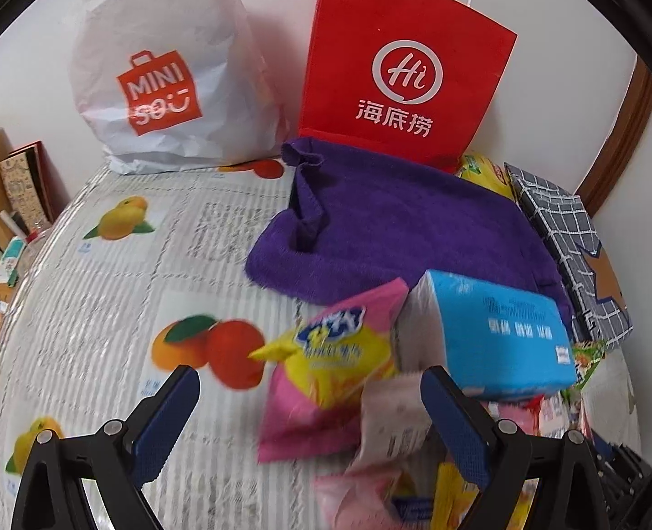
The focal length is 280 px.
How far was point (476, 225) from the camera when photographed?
13.25 inches

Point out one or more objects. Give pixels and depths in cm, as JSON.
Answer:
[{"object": "blue tissue pack", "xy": [494, 333], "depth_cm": 15.6}, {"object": "white MINISO bag", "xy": [166, 78], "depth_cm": 20.7}, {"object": "pale pink packet", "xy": [393, 420], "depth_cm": 11.9}, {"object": "pink-and-yellow snack bag", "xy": [334, 374], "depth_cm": 12.3}, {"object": "fruit-print tablecloth", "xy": [102, 301], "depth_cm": 17.4}, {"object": "purple towel", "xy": [398, 228], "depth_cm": 29.4}]

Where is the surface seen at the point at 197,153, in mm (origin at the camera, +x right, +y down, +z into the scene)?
(-149, -135, 289)

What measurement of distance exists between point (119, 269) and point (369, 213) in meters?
0.26

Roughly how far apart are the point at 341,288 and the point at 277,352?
0.07m

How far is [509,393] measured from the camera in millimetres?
144

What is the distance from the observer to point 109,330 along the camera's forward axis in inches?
6.37

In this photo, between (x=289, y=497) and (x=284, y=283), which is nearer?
(x=289, y=497)

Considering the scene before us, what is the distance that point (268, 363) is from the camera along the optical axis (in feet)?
0.58

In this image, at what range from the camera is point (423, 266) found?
26.5 cm

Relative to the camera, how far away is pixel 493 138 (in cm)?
41.8

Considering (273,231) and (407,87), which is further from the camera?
(407,87)

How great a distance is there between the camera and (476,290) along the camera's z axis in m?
0.18

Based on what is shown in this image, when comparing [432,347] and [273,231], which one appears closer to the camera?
[432,347]

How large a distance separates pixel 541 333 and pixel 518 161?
44.9cm

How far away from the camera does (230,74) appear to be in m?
0.22

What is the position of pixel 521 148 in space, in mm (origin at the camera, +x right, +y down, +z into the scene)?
(392, -242, 424)

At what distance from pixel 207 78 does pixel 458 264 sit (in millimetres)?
323
